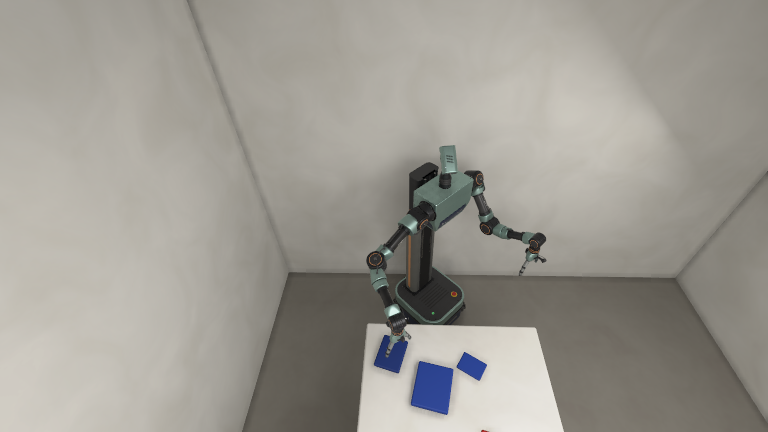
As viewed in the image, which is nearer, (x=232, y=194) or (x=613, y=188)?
(x=232, y=194)

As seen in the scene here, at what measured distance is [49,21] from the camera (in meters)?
1.096

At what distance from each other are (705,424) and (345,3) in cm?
327.5

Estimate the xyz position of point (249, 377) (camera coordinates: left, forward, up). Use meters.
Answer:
(0.925, 2.491, -1.111)

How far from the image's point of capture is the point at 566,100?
2.030 m

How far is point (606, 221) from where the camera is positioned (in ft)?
8.731

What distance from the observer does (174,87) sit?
1.682 metres

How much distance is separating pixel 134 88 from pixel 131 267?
2.325 feet

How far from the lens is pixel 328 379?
2597mm

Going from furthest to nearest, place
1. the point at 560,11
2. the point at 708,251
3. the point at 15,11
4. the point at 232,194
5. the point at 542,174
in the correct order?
the point at 708,251, the point at 542,174, the point at 232,194, the point at 560,11, the point at 15,11

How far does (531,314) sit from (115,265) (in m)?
2.737

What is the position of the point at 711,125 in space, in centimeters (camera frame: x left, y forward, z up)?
(-189.1, 209.1, 52.3)

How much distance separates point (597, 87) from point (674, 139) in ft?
2.148

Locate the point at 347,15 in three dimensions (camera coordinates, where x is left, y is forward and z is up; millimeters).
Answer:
(180, 1782, 987)

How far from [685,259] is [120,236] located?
148.00 inches

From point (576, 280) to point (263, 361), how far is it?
2637mm

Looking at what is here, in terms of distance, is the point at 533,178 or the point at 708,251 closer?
the point at 533,178

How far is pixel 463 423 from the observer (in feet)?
5.544

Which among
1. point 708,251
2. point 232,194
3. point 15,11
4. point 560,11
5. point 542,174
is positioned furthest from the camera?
point 708,251

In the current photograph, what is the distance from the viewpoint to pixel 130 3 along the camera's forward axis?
4.640ft

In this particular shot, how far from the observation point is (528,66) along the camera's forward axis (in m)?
1.910

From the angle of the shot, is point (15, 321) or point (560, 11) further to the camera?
point (560, 11)

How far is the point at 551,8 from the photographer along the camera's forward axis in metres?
1.717
